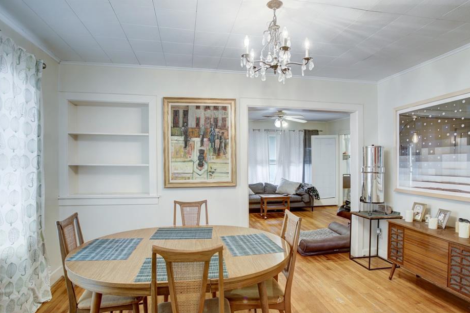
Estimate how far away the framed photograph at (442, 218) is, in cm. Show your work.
Endpoints: (445, 209), (439, 227)
True size ≈ 20.2 cm
Apparent size = √((445 − 439)² + (227 − 209)²) = 19 px
Focal length ≈ 280 px
Depth = focal length × true size ÷ apparent size = 280 × 20.2 ÷ 19 = 297.7 cm
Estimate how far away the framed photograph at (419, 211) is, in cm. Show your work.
Endpoints: (419, 202), (419, 221)
True size ≈ 22.6 cm
Apparent size = 221 − 202 = 19 px
Depth = focal length × true size ÷ apparent size = 280 × 22.6 ÷ 19 = 333.1 cm
